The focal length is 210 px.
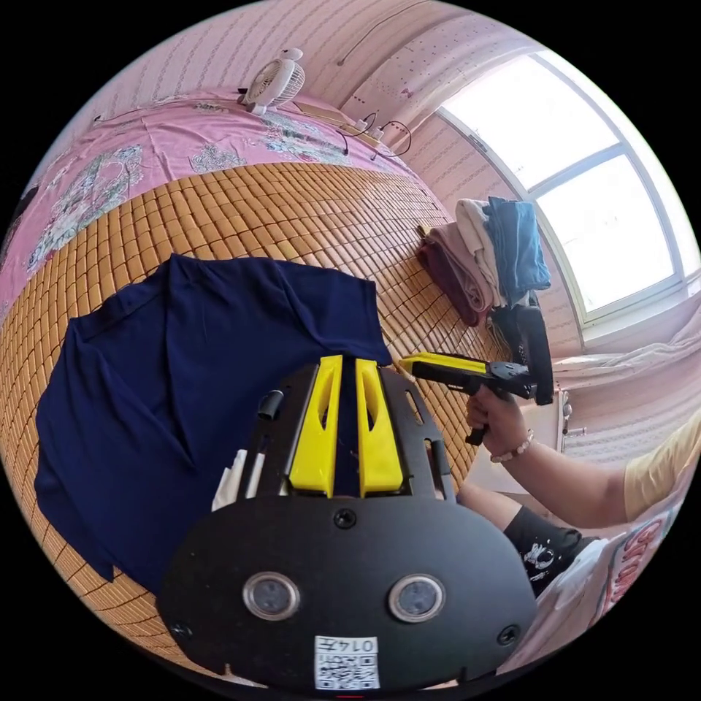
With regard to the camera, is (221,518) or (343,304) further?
(343,304)

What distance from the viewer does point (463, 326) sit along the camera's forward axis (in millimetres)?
462

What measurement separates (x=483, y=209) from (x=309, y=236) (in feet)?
1.184

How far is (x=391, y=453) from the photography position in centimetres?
6.9

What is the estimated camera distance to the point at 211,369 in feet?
0.588

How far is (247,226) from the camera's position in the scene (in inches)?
9.38

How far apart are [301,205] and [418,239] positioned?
313 mm

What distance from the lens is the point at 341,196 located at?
36.5cm

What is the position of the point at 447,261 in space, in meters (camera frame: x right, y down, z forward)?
(0.209, -0.212, 0.398)

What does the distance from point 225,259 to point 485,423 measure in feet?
1.282

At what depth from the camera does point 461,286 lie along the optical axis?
40.5 cm

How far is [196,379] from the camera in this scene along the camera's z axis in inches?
6.63

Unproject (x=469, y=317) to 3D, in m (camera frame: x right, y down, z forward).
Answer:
(0.273, -0.095, 0.432)

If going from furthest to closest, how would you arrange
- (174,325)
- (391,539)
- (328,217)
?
(328,217) > (174,325) > (391,539)

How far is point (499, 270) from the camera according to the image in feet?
1.156

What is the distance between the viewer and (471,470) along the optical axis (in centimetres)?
35.8

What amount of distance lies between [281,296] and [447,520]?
0.253 m

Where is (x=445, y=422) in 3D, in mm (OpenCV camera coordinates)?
(168, 117, 341)

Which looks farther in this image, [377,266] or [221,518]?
[377,266]

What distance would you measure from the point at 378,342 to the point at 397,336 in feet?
0.153

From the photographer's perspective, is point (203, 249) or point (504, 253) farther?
point (504, 253)

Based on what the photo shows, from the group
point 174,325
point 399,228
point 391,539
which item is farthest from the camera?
point 399,228

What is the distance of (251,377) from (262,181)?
0.353m
